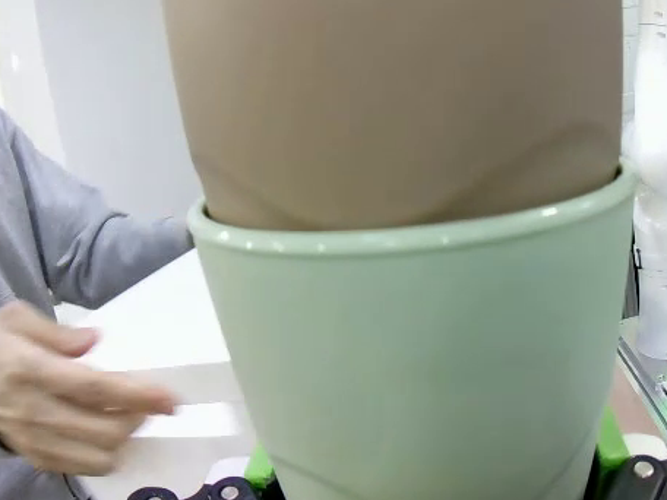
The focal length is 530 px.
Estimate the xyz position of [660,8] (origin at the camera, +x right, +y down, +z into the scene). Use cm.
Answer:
(43.8, -33.3, 57.3)

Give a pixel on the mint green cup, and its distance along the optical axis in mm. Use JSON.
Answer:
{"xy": [414, 376], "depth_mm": 66}

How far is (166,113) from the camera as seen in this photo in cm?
271.9

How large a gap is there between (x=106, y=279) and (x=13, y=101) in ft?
5.69

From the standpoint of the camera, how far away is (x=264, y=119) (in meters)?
0.06

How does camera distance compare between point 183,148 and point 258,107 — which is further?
point 183,148

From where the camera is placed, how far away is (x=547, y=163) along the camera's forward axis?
60 mm

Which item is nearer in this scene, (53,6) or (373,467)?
(373,467)

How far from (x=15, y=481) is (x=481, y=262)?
24.98 inches

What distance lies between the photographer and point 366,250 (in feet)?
0.20

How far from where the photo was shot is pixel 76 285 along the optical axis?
60.4 cm

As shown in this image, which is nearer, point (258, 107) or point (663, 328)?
point (258, 107)

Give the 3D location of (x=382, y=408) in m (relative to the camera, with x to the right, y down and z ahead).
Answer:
(0.006, 0.022, 0.070)

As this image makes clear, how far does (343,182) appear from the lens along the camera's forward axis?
0.06 m

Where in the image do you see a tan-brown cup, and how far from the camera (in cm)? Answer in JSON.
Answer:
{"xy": [385, 43], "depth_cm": 5.5}

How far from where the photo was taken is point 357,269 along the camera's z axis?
61 millimetres

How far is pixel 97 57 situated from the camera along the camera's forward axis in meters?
2.14

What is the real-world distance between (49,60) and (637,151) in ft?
6.70

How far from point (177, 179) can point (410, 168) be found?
2850 millimetres
